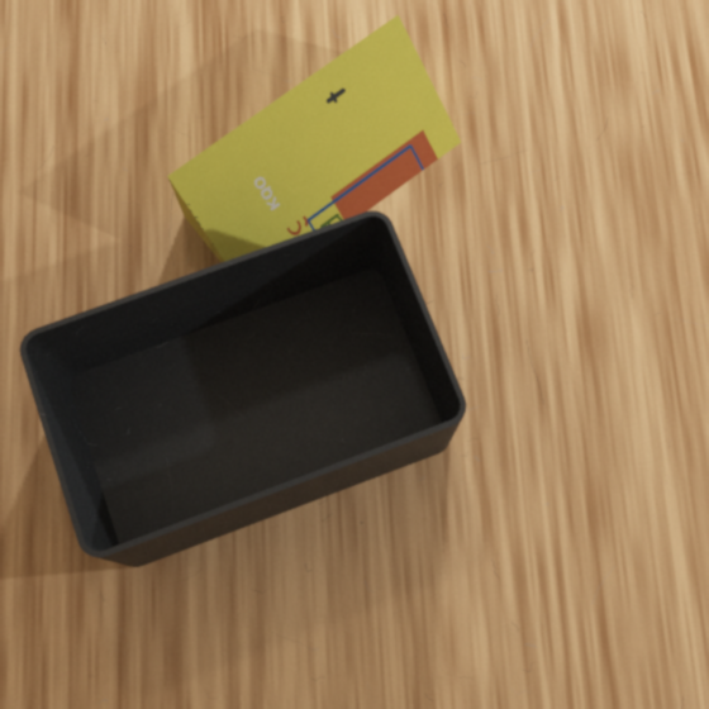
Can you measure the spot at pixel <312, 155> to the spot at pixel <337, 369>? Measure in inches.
4
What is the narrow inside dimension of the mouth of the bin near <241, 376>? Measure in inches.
3
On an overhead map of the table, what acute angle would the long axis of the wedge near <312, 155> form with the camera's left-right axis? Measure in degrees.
38
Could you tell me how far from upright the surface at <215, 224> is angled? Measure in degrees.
49
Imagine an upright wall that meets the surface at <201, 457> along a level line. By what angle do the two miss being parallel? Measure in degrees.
90
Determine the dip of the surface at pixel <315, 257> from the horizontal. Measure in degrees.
90
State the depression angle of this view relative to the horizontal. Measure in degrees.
75
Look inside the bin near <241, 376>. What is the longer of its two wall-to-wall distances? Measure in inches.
6
